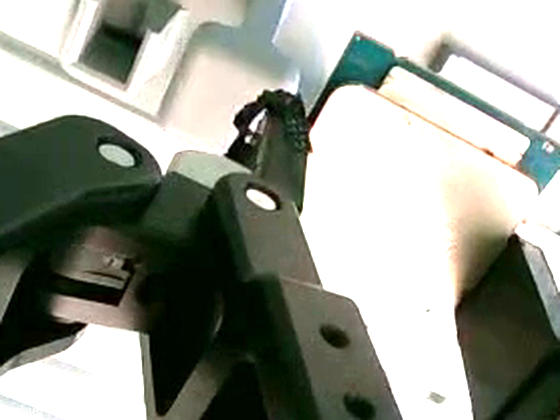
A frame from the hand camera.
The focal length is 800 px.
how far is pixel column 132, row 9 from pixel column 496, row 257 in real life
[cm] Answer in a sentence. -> That's roughly 22.1 cm.
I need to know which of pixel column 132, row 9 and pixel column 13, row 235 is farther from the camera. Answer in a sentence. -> It would be pixel column 132, row 9.
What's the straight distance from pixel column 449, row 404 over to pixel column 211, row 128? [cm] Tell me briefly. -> Best guess: 28.2 cm.
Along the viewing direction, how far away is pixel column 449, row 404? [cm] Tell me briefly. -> Roughly 43.3 cm from the viewpoint.
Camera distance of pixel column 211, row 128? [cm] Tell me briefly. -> Close to 20.8 cm.
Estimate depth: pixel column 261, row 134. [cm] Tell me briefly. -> Close to 14.4 cm.
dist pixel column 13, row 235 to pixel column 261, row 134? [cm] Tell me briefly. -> Straight line: 6.2 cm.
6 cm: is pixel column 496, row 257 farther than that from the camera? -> Yep.
